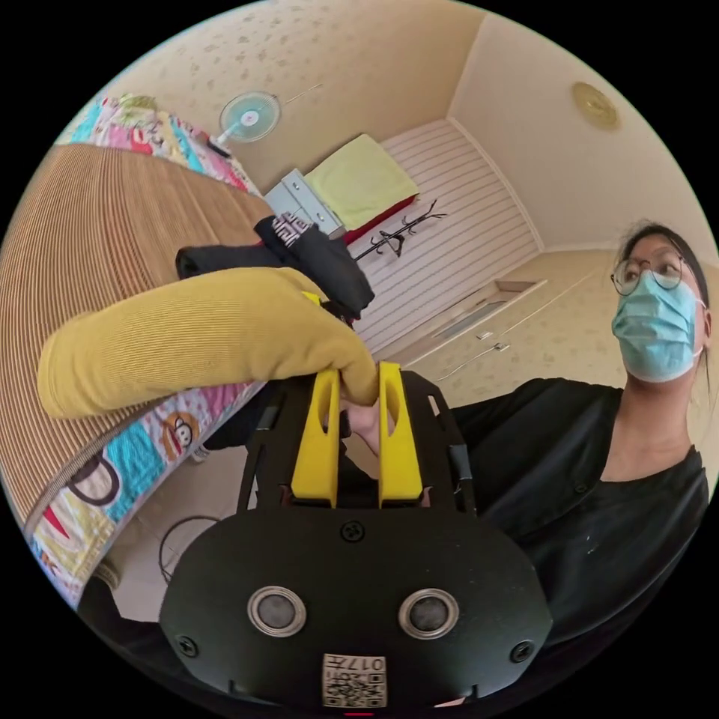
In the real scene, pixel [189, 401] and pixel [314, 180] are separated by 3.49 m, point to point.
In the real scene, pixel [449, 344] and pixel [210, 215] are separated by 2.47 m, point to point.
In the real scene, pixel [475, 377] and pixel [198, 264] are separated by 1.78 m, point to point.
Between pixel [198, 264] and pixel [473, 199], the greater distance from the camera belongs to pixel [473, 199].
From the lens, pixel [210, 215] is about 0.68 m away.
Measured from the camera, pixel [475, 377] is 1.54 m away.
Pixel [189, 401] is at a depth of 0.36 m.
